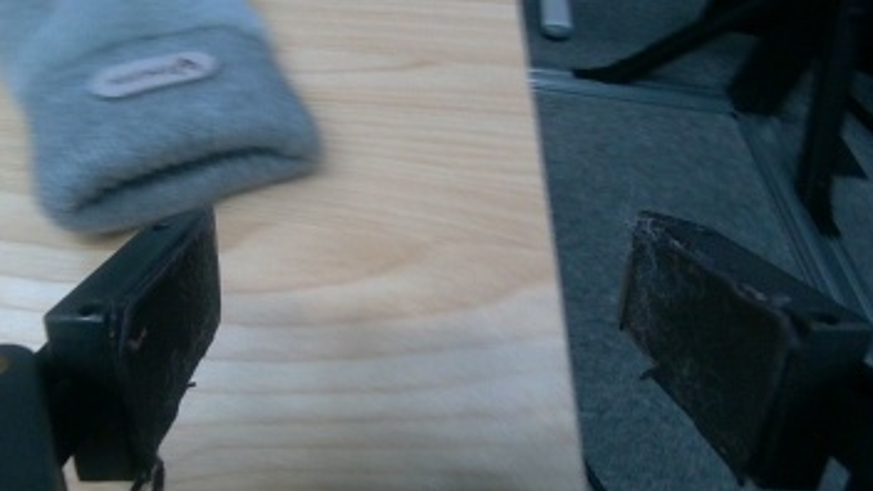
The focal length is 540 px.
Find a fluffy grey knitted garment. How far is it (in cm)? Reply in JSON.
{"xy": [125, 30], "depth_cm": 18.3}
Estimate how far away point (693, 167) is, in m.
1.190
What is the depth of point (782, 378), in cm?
6.3
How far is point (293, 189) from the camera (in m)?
0.183
